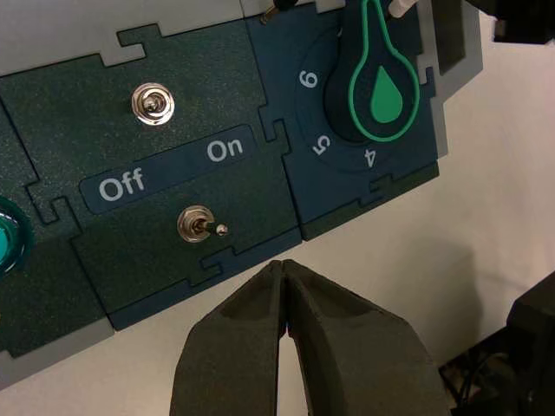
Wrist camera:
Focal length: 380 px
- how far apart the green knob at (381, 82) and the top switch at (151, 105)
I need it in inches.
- 4.0 inches.
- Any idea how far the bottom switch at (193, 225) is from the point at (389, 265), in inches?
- 9.3 inches.
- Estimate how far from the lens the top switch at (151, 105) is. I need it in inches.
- 5.8 inches.
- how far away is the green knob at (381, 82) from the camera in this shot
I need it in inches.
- 6.8 inches.
